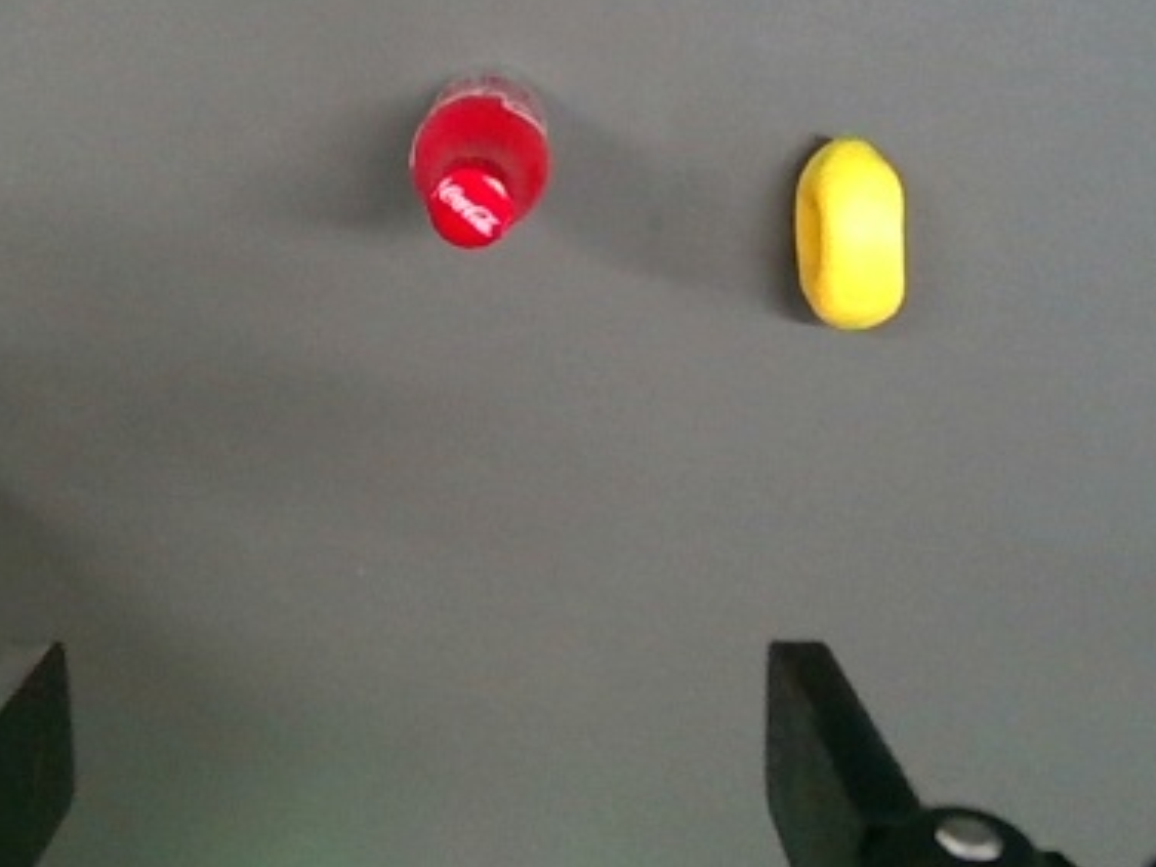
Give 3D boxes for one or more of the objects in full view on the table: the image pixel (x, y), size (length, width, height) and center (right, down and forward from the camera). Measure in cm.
1. red bottle: [481, 155], [4.4, 4.3, 18.7], [-3.5, -11.4, 43.7] cm
2. yellow object: [850, 198], [7.8, 4.0, 4.9], [11.6, -9.3, 53.0] cm

